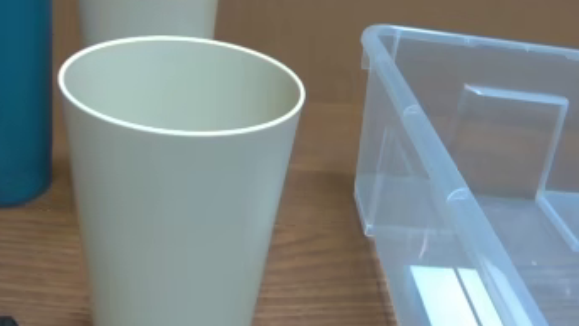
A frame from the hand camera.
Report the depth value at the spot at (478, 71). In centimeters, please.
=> Along the camera's viewing axis, the spot at (478, 71) is 42.2 cm out.
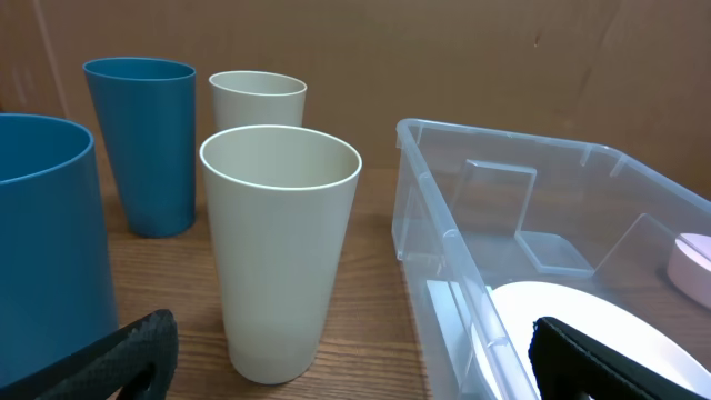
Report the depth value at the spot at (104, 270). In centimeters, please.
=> Along the camera's viewing axis, the spot at (104, 270) is 20.7 cm out.
